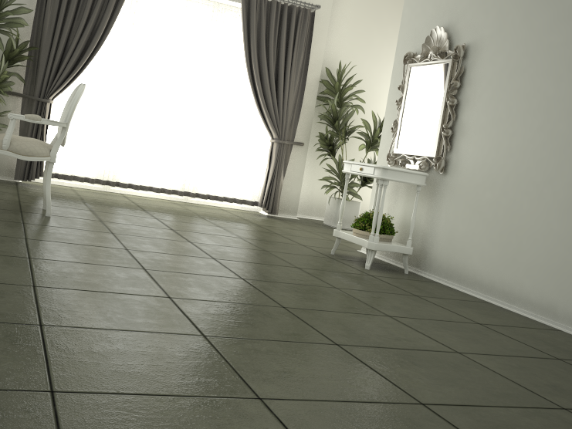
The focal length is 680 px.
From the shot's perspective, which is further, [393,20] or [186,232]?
[393,20]

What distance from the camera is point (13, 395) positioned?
5.85 ft

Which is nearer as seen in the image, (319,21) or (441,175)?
(441,175)

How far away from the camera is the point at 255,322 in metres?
3.03

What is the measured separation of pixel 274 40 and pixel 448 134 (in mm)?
3441

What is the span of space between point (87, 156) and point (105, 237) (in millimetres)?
3179

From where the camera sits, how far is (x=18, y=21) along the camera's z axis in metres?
6.57

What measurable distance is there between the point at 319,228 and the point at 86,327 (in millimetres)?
5703

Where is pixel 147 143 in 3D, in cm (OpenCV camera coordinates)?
(-161, -82, 777)

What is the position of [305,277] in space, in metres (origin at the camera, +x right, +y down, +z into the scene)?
(0.12, 0.40, 4.43)

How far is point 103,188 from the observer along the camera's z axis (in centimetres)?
799

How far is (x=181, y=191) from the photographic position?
315 inches

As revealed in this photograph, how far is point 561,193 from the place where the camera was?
431 cm

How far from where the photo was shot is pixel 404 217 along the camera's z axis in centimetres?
583

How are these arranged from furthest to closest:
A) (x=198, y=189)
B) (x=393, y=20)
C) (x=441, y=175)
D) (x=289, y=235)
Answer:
(x=393, y=20), (x=198, y=189), (x=289, y=235), (x=441, y=175)

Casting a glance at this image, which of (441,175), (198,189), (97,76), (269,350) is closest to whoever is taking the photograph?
(269,350)

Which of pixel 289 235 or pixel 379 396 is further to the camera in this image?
pixel 289 235

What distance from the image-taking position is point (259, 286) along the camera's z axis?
3855 millimetres

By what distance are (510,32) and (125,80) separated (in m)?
4.42

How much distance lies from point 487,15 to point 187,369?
3.96m

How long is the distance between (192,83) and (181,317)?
5.49 m

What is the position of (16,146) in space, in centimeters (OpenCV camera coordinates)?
(-199, -50, 492)

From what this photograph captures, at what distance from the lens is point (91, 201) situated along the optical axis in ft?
21.8
